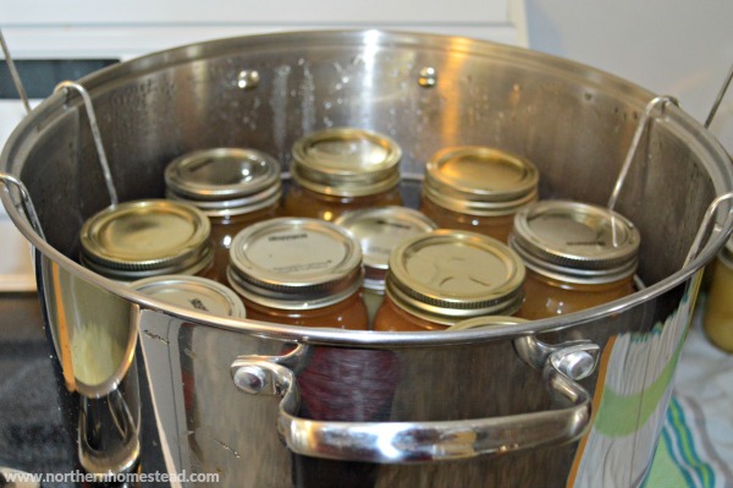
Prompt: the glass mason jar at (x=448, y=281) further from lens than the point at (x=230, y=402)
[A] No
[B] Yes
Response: [B] Yes

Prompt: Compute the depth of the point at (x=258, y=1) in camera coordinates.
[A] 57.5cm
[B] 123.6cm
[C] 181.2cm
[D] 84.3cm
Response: [D] 84.3cm

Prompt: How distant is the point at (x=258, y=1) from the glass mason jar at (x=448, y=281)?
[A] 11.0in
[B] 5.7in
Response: [A] 11.0in

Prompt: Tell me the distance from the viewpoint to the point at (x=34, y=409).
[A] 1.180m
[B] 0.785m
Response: [B] 0.785m

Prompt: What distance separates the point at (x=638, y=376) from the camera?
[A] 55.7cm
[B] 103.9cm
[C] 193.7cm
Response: [A] 55.7cm

